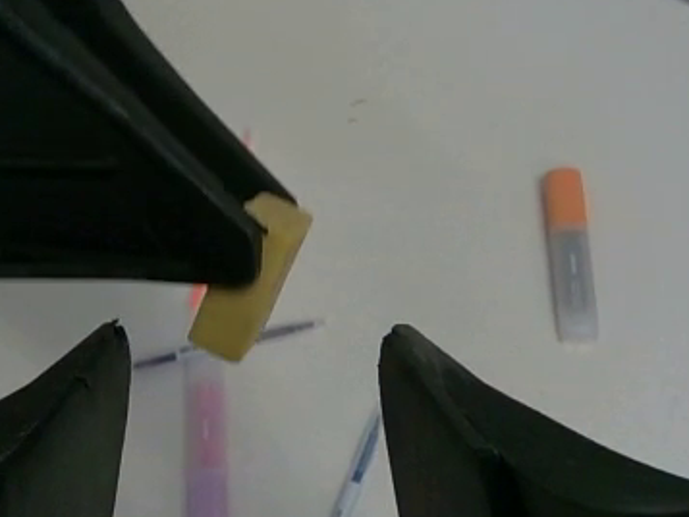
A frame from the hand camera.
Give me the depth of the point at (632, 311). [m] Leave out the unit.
0.500
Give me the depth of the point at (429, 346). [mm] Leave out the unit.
134
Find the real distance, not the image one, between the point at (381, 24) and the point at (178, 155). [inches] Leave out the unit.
19.0
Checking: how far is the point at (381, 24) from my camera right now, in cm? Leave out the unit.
59.9
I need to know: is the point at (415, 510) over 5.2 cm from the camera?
yep
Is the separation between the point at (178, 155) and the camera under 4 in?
nope
